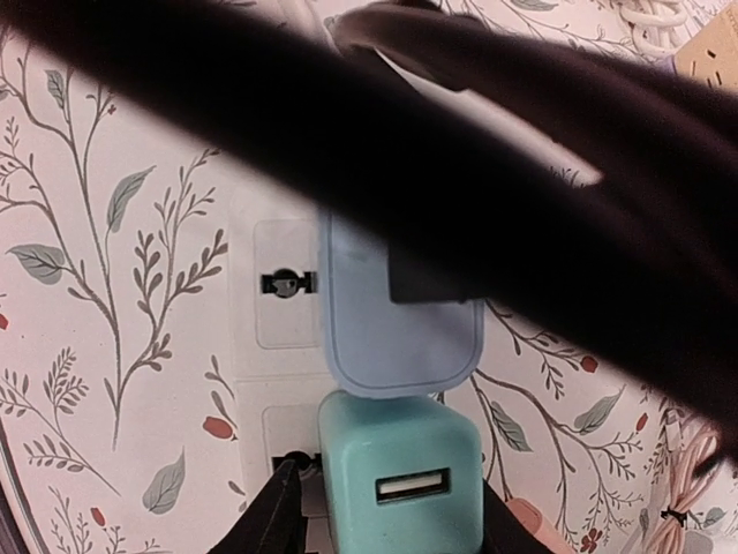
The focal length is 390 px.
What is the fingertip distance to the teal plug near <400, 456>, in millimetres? 45
